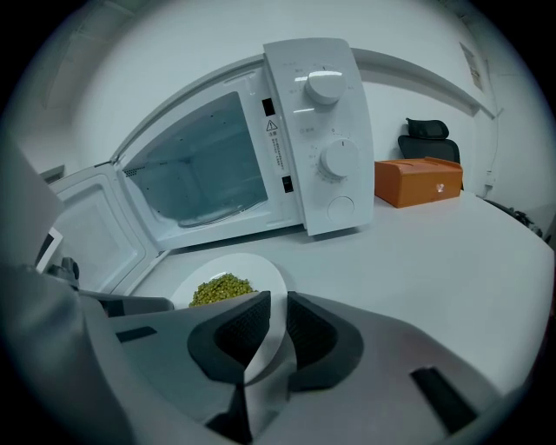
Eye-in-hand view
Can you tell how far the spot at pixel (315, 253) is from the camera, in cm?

Approximately 16.7 cm.

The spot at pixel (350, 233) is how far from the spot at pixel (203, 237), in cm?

Approximately 25.0 cm.

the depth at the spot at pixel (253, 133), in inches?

Approximately 5.7 in.

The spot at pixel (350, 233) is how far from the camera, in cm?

Approximately 18.1 cm.

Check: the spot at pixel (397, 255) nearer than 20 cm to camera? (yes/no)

Yes.

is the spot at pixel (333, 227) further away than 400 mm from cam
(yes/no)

No.

